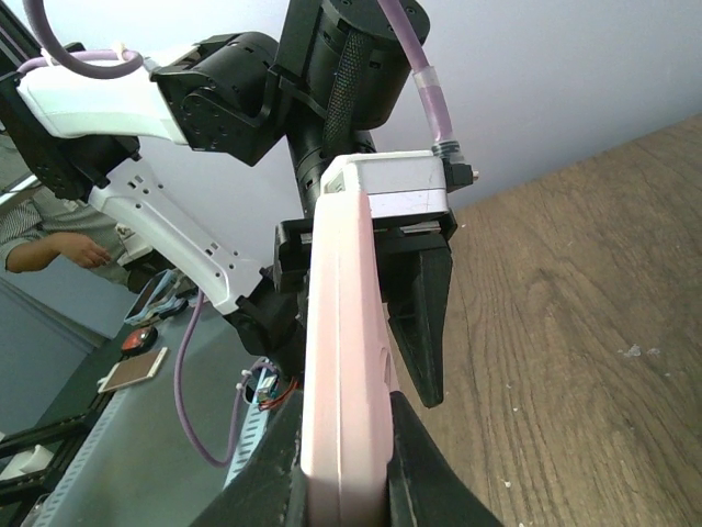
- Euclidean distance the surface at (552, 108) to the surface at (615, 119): 4 inches
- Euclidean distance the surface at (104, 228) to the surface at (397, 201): 60 inches
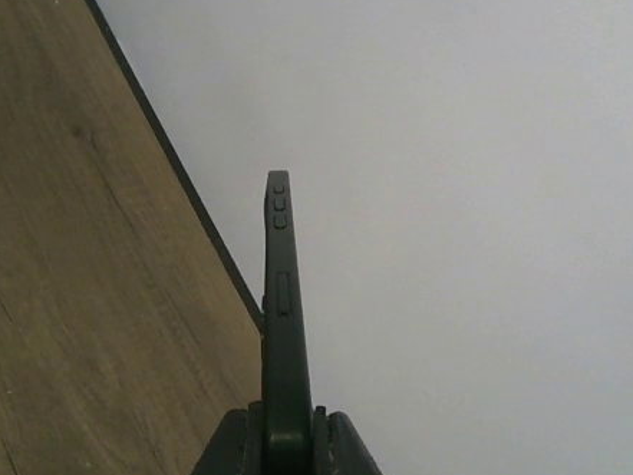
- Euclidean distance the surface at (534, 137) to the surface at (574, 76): 2 inches
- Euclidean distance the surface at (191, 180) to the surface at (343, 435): 21 inches
